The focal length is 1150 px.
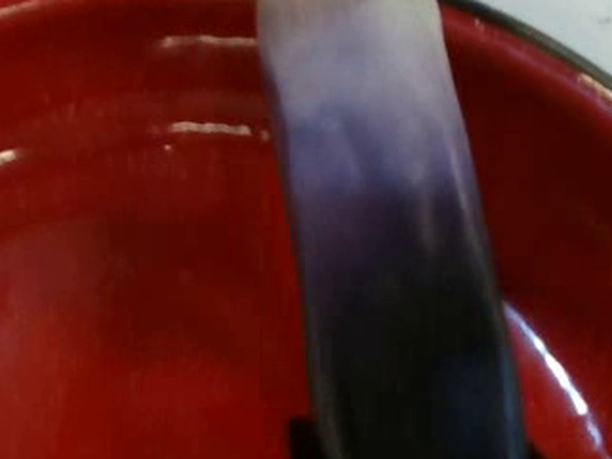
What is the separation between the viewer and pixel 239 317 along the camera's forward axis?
0.233m

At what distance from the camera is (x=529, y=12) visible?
0.250 metres

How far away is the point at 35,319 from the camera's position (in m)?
0.231

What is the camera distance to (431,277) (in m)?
0.158

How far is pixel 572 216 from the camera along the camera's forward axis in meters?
0.227

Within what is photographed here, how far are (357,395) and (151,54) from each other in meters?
0.096

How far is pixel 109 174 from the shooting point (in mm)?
235

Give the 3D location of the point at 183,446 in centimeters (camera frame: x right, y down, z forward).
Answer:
(-2.4, 4.4, 23.0)

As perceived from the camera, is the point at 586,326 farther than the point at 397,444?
Yes

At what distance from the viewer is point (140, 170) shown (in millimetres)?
235

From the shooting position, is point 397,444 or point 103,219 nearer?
point 397,444

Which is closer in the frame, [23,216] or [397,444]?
[397,444]

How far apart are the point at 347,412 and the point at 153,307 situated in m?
0.086

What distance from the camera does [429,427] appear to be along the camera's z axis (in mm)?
154

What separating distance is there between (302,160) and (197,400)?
0.084 m

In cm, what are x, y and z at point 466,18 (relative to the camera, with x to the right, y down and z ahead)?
(2.8, -3.8, 21.4)

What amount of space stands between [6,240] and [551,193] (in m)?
0.108

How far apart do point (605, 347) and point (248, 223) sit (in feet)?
0.243

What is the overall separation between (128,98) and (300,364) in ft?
0.210

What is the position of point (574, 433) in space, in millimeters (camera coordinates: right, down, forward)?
(53, 41, 234)

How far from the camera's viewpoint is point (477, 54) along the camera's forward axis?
21.2 cm
